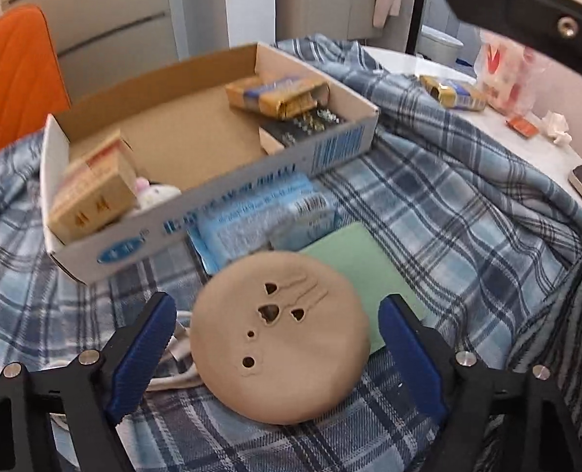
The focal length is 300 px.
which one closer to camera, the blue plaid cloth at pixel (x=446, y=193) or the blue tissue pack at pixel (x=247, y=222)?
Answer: blue tissue pack
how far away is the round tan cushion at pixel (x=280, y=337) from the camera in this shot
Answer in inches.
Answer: 4.9
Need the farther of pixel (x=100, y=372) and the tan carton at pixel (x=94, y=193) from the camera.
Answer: tan carton at pixel (x=94, y=193)
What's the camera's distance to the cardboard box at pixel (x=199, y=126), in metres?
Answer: 0.248
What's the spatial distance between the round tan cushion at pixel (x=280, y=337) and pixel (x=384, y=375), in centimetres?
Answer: 6.0
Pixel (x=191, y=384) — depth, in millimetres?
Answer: 124
